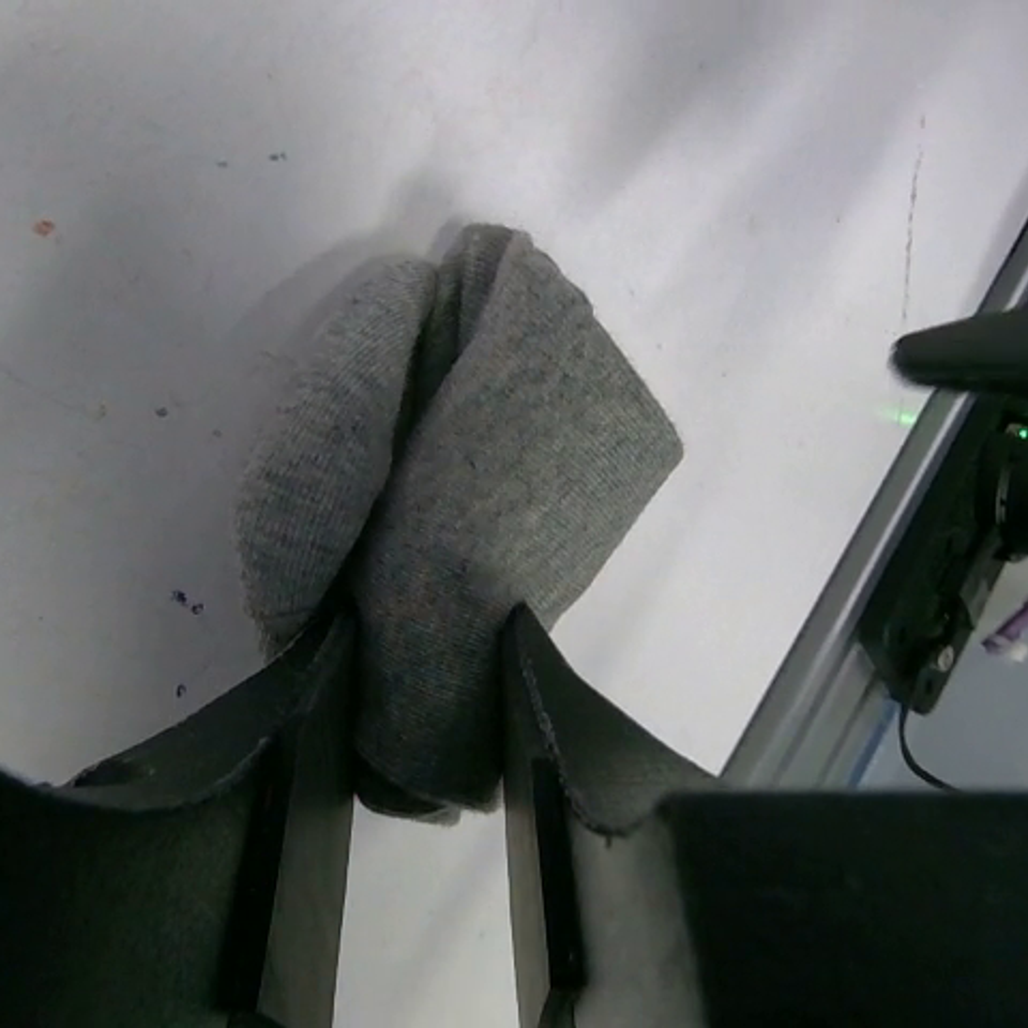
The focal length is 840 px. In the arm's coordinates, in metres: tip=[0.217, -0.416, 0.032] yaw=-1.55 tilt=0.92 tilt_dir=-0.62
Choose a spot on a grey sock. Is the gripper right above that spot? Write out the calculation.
Grey sock: at (474, 437)
Where the gripper would land: (367, 589)
Gap right in the picture: about -0.001 m
Gap up in the picture: about 0.033 m
Picture right, in the arm's axes = (cos(yaw), sin(yaw)) = (cos(-1.55), sin(-1.55)) = (0.021, -1.000)
Picture up, in the arm's axes = (-sin(yaw), cos(yaw)) = (1.000, 0.021)
Move = gap right * picture right + gap up * picture up = -0.001 * (0.021, -1.000) + 0.033 * (1.000, 0.021) = (0.033, 0.002) m
Target = tip + move = (0.217, -0.416) + (0.033, 0.002) = (0.250, -0.414) m
Length of the move = sqrt(0.033^2 + 0.002^2) = 0.033 m
Lined up (within 0.02 m)? 0.033 >= 0.02, so no
